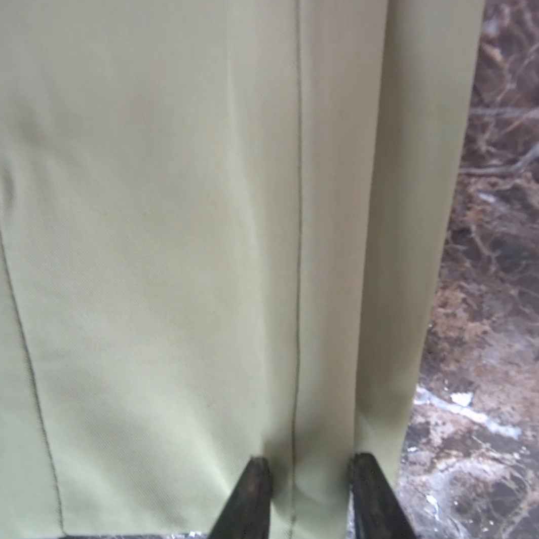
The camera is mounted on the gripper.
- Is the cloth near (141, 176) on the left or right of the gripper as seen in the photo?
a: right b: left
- b
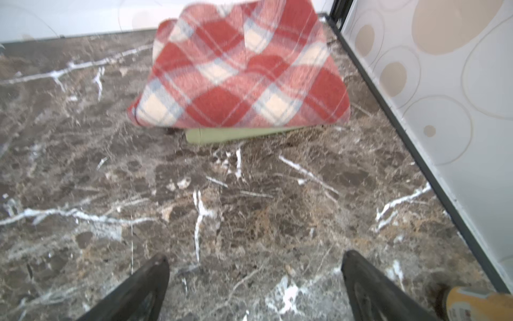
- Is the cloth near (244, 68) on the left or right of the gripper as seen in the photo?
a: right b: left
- b
